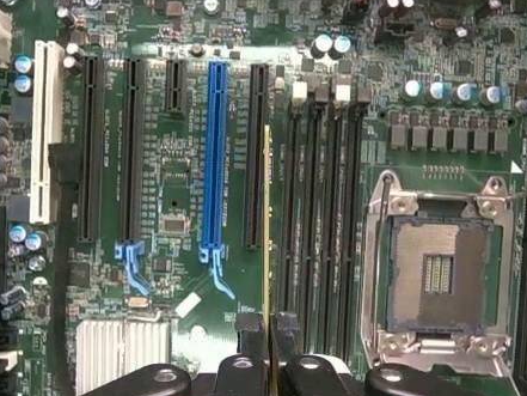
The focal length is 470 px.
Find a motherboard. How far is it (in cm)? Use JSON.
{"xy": [282, 158], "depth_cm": 23.7}
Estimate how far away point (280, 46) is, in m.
0.235
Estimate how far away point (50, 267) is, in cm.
23.7
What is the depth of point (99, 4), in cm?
23.3
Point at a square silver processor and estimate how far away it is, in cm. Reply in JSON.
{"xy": [439, 254], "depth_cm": 23.9}
